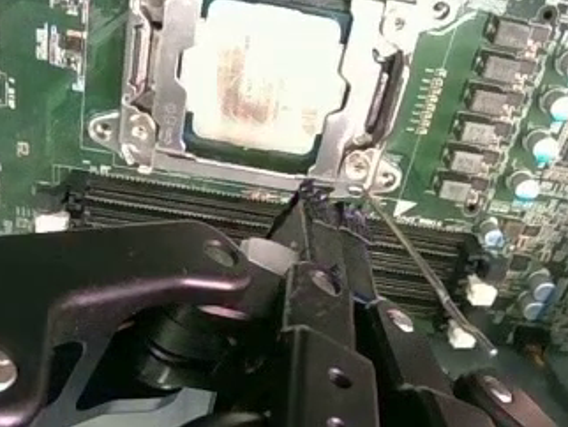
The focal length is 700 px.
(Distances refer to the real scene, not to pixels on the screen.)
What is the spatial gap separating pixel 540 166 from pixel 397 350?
144mm

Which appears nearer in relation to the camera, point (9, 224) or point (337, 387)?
point (337, 387)

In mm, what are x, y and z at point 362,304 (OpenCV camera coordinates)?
(14, 17, 127)

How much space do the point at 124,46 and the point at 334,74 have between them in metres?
0.063

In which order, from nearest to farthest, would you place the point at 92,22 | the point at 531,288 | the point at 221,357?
the point at 221,357 → the point at 92,22 → the point at 531,288

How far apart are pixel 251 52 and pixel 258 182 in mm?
46

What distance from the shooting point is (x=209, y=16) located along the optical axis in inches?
7.90

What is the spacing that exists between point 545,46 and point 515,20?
0.048 ft

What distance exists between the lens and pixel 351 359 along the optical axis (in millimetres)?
96

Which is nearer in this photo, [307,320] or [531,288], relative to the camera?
[307,320]

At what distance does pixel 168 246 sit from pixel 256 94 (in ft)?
0.379

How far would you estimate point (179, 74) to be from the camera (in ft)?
0.686

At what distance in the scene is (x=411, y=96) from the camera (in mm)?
222

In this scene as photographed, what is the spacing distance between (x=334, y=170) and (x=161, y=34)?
6.7 cm

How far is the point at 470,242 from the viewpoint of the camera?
243 millimetres

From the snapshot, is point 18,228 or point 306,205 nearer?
point 306,205

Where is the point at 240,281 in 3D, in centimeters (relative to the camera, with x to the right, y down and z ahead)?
(-0.7, 1.1, 10.8)

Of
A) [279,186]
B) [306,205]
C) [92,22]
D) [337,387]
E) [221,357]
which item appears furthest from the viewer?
[279,186]

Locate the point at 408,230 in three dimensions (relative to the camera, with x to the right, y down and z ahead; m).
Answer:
(0.043, 0.006, 0.245)

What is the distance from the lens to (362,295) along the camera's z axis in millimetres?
128

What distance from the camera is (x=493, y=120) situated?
222 mm

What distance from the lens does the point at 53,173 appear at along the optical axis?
9.12 inches

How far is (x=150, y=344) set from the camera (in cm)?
10.3
